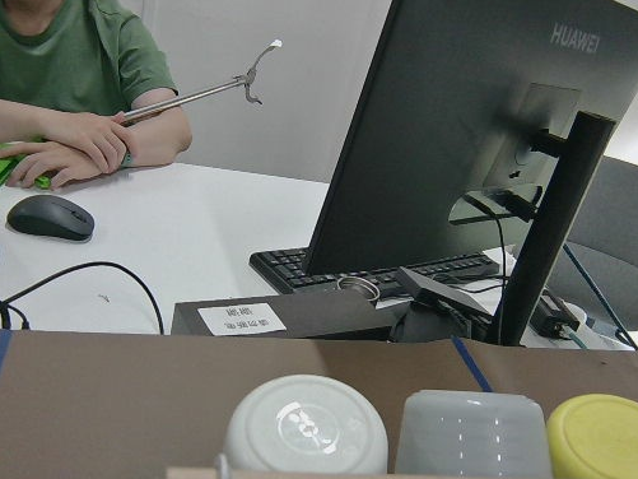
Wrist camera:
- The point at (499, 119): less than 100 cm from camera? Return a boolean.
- True
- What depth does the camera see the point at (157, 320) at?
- I'd say 67.7 cm.
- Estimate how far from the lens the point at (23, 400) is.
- 38.9 cm or so.
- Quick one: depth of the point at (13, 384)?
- Around 40.0 cm.
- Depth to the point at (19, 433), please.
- Roughly 36.5 cm.
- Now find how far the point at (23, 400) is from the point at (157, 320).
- roughly 28.9 cm
